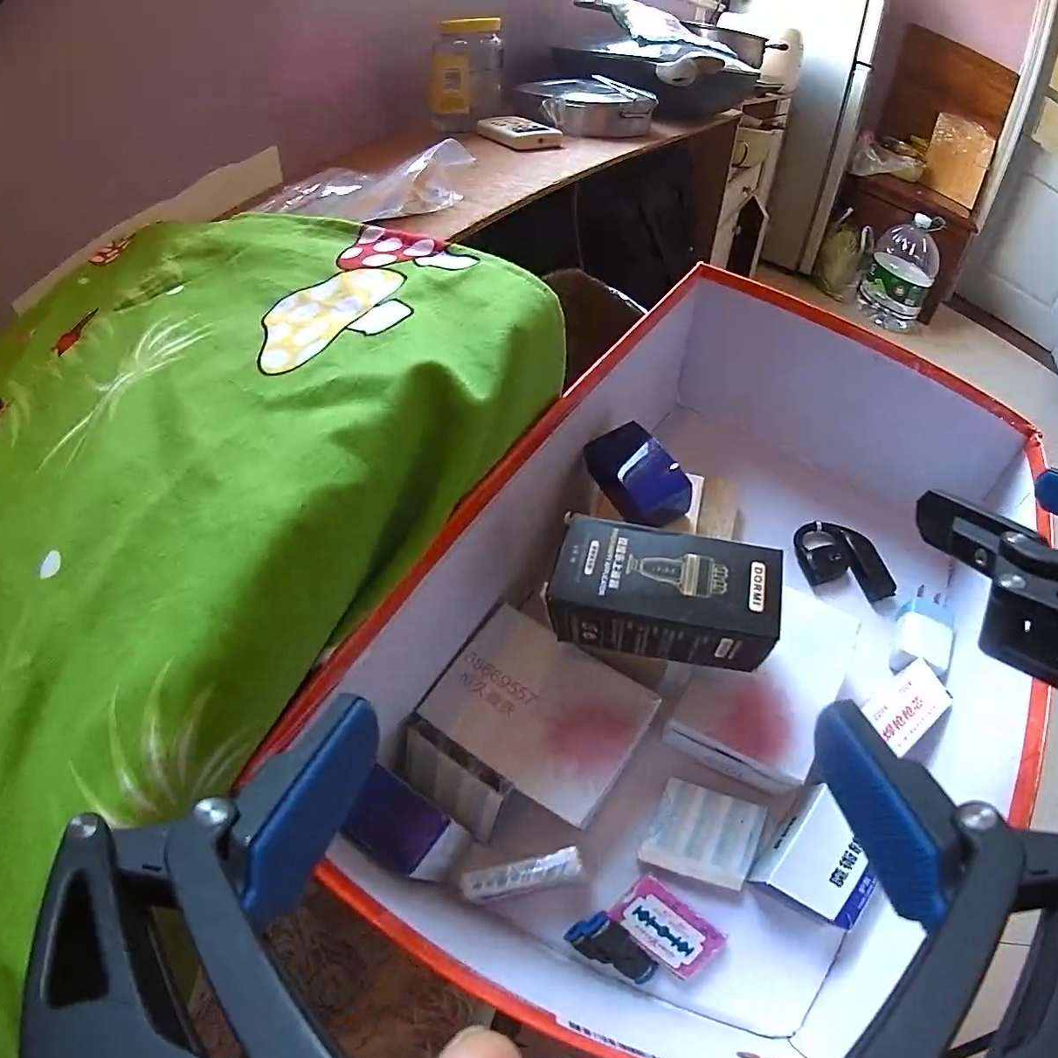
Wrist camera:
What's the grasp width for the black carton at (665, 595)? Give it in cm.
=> around 5.0 centimetres
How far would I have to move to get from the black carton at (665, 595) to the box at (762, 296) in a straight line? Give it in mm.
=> around 193 millimetres
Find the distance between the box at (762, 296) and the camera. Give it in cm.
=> around 27.4 centimetres
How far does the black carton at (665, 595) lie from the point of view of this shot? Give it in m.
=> around 0.197 metres
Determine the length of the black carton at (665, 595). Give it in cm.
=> around 8.8 centimetres
